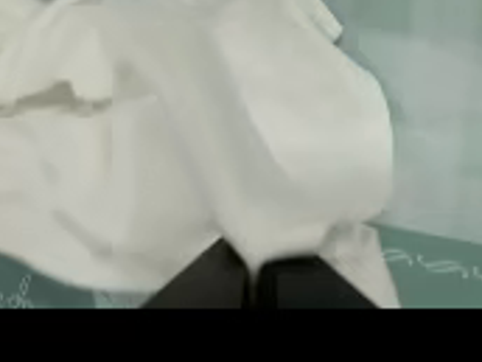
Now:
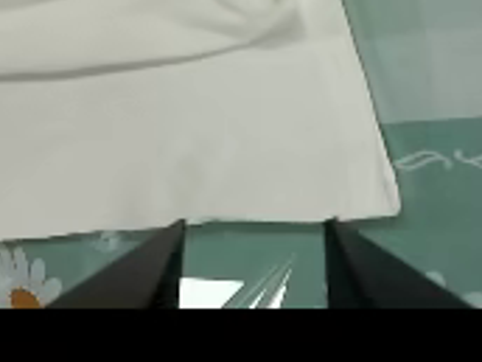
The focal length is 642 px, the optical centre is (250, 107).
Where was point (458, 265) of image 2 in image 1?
out of view
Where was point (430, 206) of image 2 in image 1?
out of view
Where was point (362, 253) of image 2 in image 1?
on the gripper
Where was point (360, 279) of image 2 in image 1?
on the gripper
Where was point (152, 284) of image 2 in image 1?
on the gripper
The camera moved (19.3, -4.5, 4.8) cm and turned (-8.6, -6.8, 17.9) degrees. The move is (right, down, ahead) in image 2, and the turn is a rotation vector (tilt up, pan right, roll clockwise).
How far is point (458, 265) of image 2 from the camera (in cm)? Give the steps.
In image 1: out of view, so can't triangulate
Depth ≈ 31.5 cm
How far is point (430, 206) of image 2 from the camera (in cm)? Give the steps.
In image 1: out of view, so can't triangulate
Depth ≈ 31.3 cm
